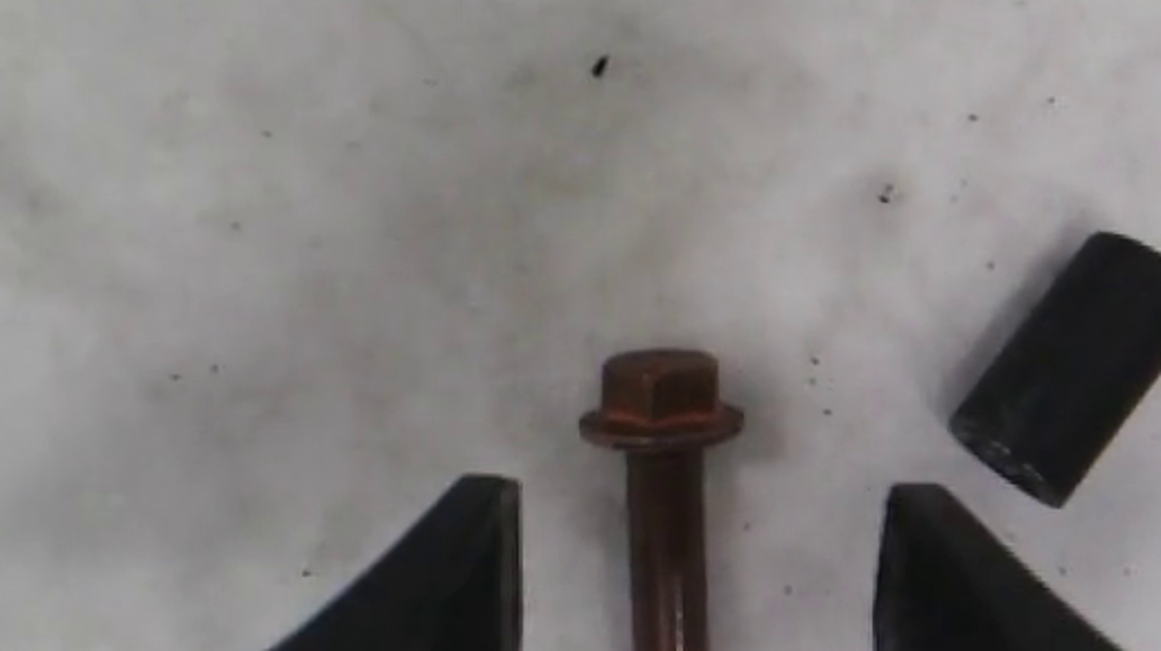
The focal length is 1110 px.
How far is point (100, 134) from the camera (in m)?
0.129
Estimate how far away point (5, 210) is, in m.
0.127
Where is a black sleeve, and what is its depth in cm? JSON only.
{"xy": [1078, 366], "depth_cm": 14.3}
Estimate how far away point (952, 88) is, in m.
0.153
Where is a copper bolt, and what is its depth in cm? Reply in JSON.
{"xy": [661, 602], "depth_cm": 13.9}
